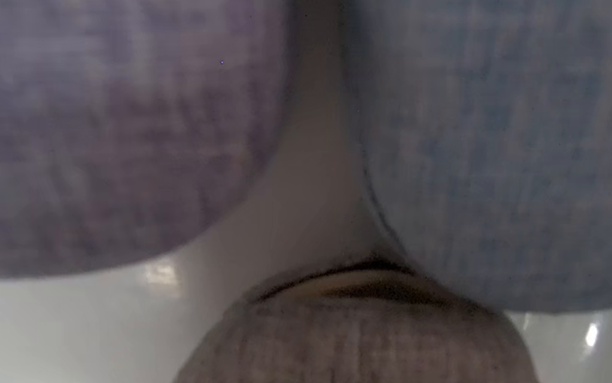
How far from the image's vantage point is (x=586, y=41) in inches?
1.74

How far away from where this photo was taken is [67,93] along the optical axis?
0.149ft

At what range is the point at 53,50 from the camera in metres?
0.044

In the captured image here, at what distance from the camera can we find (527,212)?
0.050 metres
